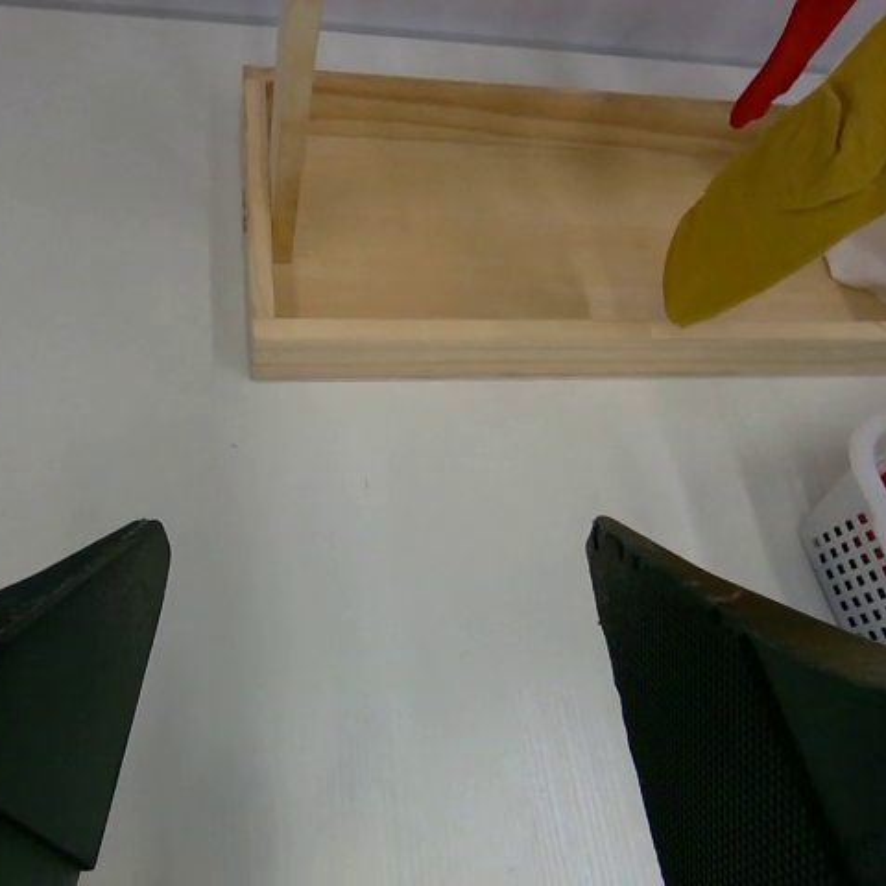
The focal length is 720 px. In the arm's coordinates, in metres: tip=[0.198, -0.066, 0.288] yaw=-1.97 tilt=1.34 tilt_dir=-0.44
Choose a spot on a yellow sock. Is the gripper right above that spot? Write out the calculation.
Yellow sock: pixel (859, 146)
Going straight down, the gripper lands at: (290, 705)
Gap right in the image ~ 0.239 m
Gap up in the image ~ 0.223 m
Image right, in the arm's axes = (cos(yaw), sin(yaw)) = (cos(-1.97), sin(-1.97)) = (-0.389, -0.921)
Image up, in the arm's axes = (-sin(yaw), cos(yaw)) = (0.921, -0.389)
Move = gap right * image right + gap up * image up = 0.239 * (-0.389, -0.921) + 0.223 * (0.921, -0.389) = (0.112, -0.307) m
New position = tip + move = (0.198, -0.066) + (0.112, -0.307) = (0.310, -0.373) m
Length of the move = sqrt(0.112**2 + (-0.307)**2) = 0.327 m
Lined up (within 0.02 m)? 0.327 >= 0.02, so no
